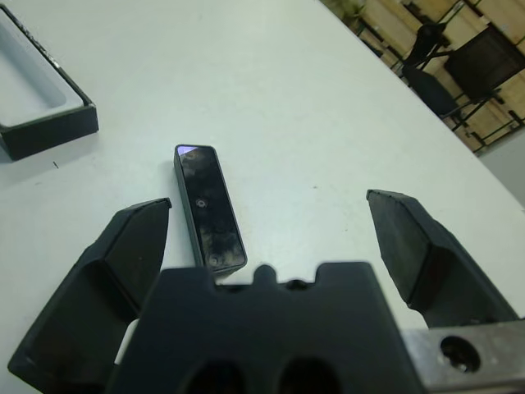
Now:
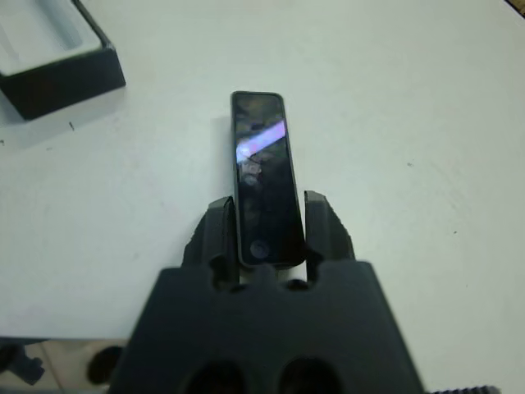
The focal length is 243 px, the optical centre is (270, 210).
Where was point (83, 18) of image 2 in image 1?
[66, 81]
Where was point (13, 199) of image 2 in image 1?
[11, 225]
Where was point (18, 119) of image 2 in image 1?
[7, 159]
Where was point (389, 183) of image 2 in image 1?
[301, 200]
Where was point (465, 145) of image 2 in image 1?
[349, 173]
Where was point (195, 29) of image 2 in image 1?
[151, 88]
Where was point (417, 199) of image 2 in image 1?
[320, 210]
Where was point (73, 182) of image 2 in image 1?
[63, 209]
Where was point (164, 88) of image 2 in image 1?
[131, 134]
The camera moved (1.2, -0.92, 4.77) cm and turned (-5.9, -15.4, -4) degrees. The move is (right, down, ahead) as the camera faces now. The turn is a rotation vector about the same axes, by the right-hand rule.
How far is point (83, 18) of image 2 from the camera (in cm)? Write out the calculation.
Same point in image 1: (66, 81)
Lens distortion: too large to triangulate
Estimated depth ≈ 10.3 cm
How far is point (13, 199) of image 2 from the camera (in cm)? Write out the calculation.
Same point in image 1: (11, 225)
Lens distortion: too large to triangulate
Estimated depth ≈ 9.2 cm
